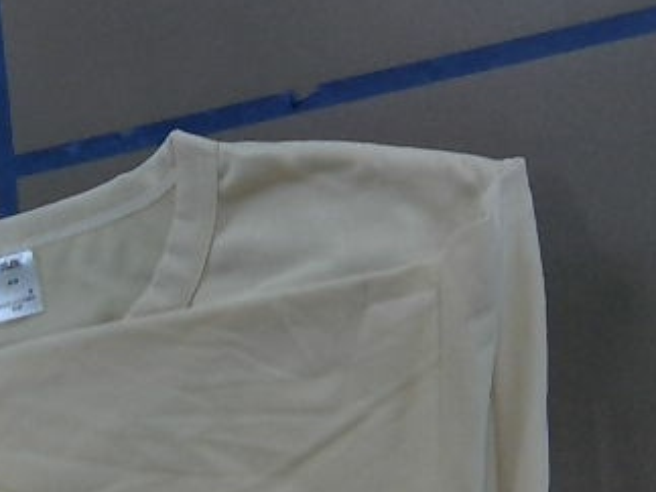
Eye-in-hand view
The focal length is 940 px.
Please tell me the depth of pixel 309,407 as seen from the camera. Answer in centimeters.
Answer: About 35.1 cm.
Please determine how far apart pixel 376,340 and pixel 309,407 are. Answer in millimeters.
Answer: About 35 mm.
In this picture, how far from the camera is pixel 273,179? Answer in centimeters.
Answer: About 36.8 cm.
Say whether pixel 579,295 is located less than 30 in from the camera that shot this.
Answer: Yep.
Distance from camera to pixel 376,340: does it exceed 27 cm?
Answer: Yep.
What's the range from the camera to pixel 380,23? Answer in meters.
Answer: About 0.371 m.
